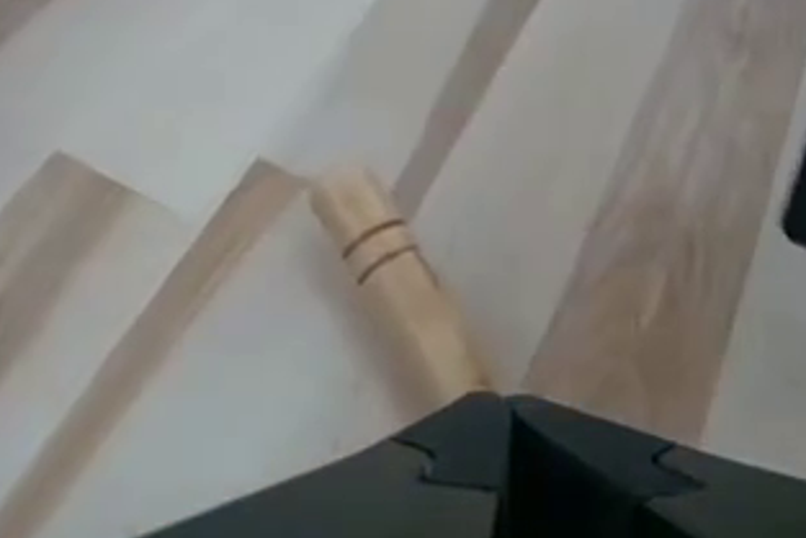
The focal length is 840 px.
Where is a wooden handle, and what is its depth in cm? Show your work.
Location: (354, 207)
Opposite edges: (372, 304), (432, 268)
Size in the image = √((432 − 372)² + (304 − 268)²) = 70 px
True size ≈ 1.6 cm
Depth = focal length × true size ÷ size in the image = 840 × 1.6 ÷ 70 = 19.2 cm
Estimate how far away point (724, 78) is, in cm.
27.1
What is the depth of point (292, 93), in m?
0.233
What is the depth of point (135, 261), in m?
0.199
